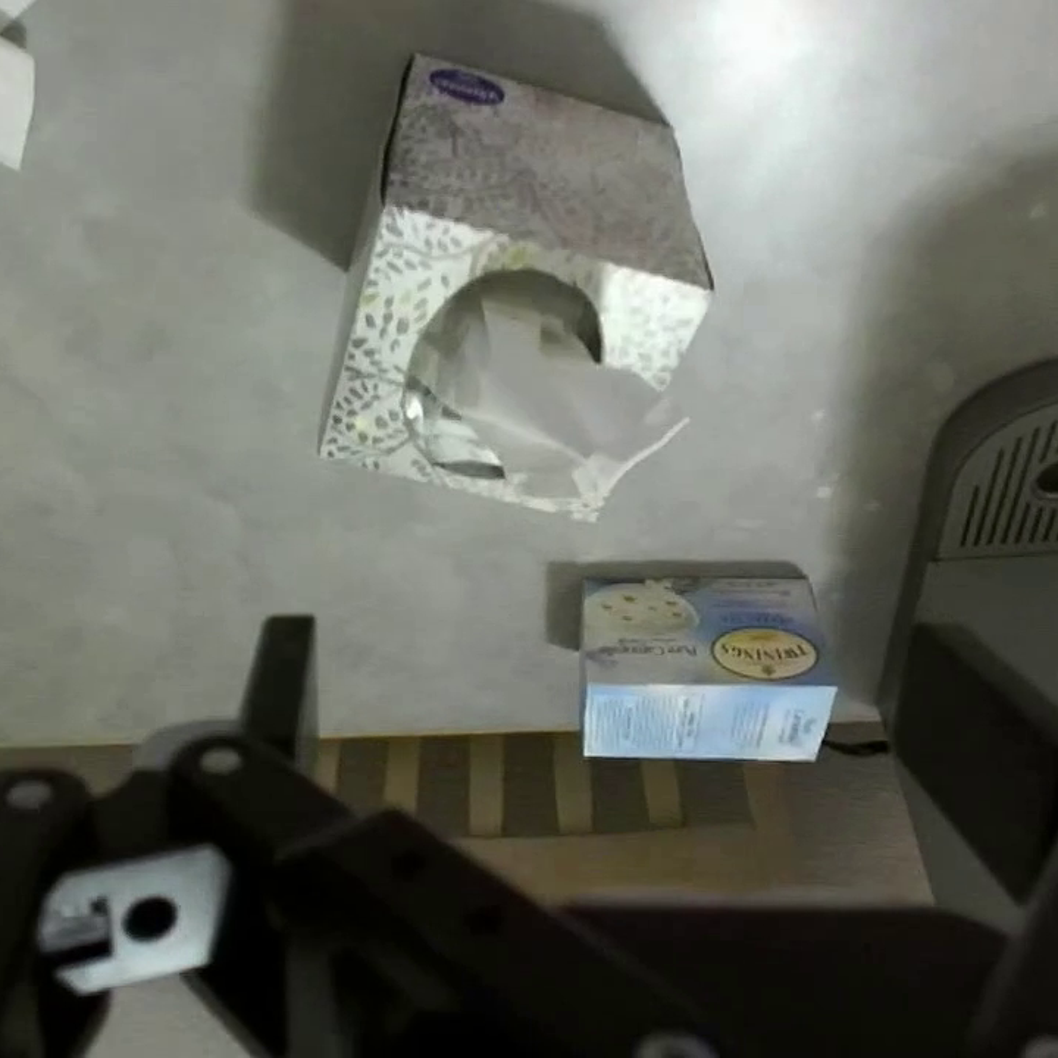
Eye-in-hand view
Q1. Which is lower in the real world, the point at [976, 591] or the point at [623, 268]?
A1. point at [976, 591]

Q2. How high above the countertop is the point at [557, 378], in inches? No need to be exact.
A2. 7

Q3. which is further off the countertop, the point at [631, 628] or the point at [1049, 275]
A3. point at [631, 628]

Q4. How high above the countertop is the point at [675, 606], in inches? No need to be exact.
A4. 1

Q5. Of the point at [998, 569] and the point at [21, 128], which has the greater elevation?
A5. point at [998, 569]

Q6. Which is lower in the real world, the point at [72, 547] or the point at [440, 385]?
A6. point at [72, 547]

